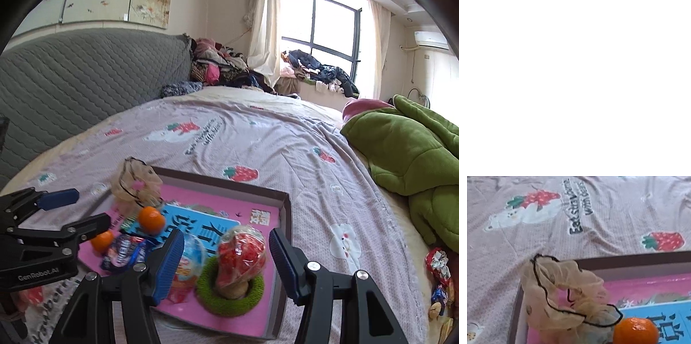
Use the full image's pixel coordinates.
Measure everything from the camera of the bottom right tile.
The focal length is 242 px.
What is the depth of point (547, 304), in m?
0.203
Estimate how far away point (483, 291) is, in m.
0.281
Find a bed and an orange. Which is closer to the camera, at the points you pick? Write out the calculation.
Bed: at (614, 205), depth: about 45.7 cm
Orange: at (636, 337), depth: about 20.0 cm
Compare the depths: 20.0 < 45.7
Answer: orange
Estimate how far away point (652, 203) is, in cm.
46.7
